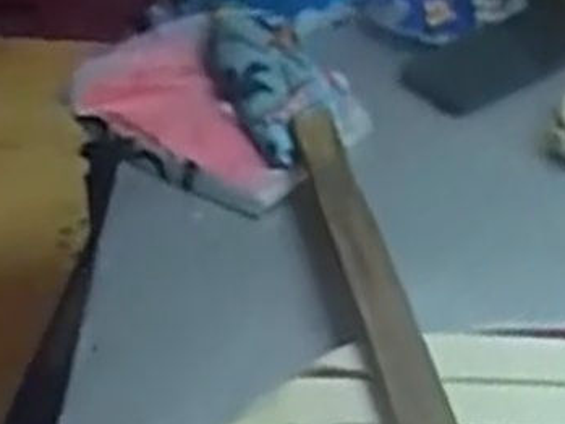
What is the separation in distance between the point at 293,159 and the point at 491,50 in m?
0.269

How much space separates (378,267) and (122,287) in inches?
7.12

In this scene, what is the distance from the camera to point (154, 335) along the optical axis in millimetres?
805

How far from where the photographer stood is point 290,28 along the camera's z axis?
1026 mm

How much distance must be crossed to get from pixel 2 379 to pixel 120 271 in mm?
833

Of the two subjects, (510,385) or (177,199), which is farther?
(177,199)

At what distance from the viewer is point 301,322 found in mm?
795

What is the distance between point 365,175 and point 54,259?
111.3cm

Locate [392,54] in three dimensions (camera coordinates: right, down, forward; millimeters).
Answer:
(103, -149, 1123)

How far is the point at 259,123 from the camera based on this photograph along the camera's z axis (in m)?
0.945

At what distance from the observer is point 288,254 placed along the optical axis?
2.795ft

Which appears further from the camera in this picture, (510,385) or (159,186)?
(159,186)

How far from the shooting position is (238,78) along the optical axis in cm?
97.9

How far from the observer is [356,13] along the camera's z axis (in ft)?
3.785

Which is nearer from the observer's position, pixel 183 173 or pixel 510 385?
pixel 510 385

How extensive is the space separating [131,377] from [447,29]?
475mm

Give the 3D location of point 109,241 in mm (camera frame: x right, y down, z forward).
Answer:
(-129, 22, 889)

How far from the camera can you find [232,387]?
2.505 feet

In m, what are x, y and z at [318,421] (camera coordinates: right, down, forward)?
(0.021, 0.127, 0.732)

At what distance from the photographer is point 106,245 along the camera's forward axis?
2.895 ft

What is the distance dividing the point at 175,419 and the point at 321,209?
0.218 meters
